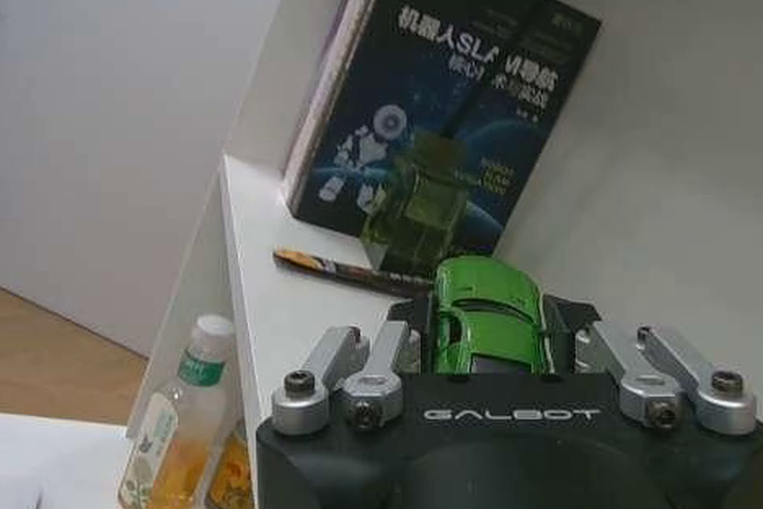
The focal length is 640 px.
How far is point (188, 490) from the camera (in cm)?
64.1
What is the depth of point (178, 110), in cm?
210.2
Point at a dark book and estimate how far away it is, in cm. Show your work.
Pixel: (445, 18)
Edges: (347, 72), (537, 157)
Size in pixels = √((537 − 347)² + (157 − 72)²) = 208 px
True size ≈ 18.5 cm
Distance from the camera = focal length × true size / size in pixels = 640 × 18.5 / 208 = 56.9 cm
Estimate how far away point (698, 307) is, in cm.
38.0
